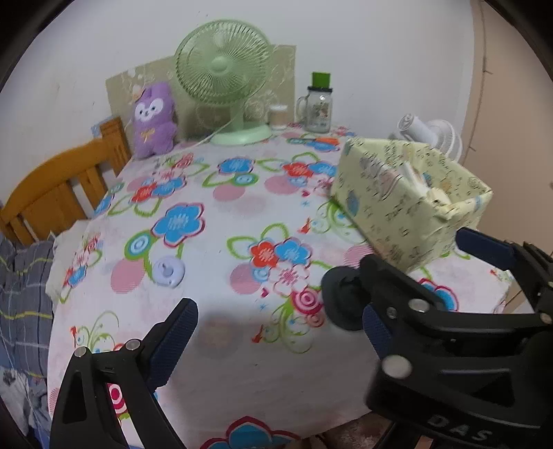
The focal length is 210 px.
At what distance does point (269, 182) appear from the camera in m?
0.35

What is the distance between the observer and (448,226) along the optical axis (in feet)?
0.51

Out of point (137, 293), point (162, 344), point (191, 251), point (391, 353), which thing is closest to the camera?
point (391, 353)

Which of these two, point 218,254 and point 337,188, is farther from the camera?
point 337,188

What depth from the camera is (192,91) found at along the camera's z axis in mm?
351

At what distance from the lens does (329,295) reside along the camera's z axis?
0.19 meters

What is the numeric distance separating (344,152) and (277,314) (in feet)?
0.67

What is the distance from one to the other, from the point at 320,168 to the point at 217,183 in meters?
0.19

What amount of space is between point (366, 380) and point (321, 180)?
1.010 ft

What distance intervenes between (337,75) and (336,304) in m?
0.74

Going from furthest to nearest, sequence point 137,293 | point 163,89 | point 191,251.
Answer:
point 163,89
point 191,251
point 137,293

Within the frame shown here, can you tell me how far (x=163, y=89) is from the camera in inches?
16.20

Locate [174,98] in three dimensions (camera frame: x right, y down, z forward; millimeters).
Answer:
(-311, -424, 470)

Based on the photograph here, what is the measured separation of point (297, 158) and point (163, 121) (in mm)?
375

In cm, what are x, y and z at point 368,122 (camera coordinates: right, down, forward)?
(35.8, -47.6, 70.0)

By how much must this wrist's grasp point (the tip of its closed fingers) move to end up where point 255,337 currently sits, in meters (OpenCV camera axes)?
(-0.020, 0.049, 0.040)

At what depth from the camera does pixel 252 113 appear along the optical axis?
1.921ft

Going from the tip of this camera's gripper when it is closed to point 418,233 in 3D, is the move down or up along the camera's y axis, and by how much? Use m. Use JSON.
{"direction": "up", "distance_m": 0.042}

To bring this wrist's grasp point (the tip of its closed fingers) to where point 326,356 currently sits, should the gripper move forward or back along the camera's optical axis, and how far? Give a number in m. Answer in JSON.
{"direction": "forward", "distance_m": 0.027}

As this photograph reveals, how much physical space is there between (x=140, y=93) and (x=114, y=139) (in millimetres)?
159

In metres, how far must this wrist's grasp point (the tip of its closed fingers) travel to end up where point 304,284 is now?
0.08

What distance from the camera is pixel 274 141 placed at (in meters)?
0.50

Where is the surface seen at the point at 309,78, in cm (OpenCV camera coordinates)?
(9.8, -53.2, 53.8)

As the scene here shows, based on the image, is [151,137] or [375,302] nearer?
[375,302]

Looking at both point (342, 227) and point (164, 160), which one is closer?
point (342, 227)

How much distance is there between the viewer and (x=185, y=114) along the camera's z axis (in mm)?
518

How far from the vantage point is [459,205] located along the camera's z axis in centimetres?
14.2
